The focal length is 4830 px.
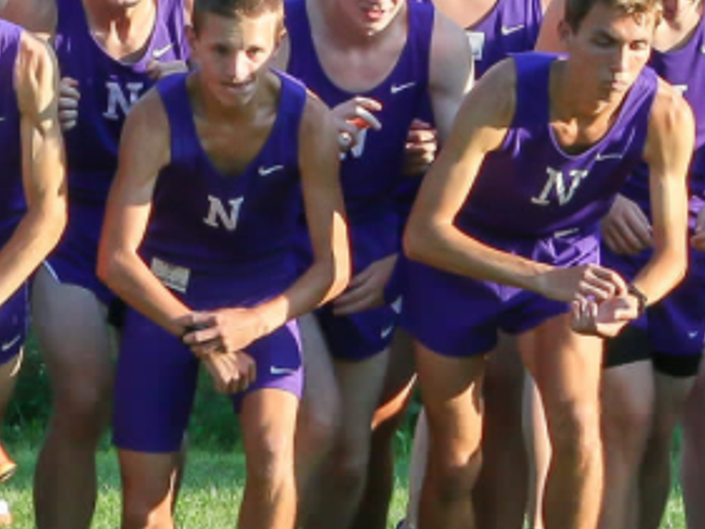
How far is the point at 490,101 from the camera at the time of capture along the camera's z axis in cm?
1303

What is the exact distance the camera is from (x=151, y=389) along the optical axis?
1321 cm

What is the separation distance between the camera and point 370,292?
13621mm

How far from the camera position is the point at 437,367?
43.8 feet

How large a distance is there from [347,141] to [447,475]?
0.98 metres

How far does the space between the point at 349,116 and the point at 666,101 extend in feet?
3.18

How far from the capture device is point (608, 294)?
12544mm

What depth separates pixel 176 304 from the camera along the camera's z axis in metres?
13.0

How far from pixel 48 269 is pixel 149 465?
0.91 meters

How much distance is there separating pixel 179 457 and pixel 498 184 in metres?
1.16

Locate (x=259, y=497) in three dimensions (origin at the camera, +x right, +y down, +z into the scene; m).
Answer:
(-0.25, 0.63, 12.99)

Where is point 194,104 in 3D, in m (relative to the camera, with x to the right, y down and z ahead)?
(-0.43, -0.44, 13.21)

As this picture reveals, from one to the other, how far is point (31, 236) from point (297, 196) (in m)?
0.79

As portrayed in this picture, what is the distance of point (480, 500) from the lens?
45.4ft

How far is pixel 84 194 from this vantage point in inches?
555

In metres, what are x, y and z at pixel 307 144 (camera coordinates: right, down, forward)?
(-0.12, -0.33, 13.11)

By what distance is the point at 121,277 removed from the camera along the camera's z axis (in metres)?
13.0

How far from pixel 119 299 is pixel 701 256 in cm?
167
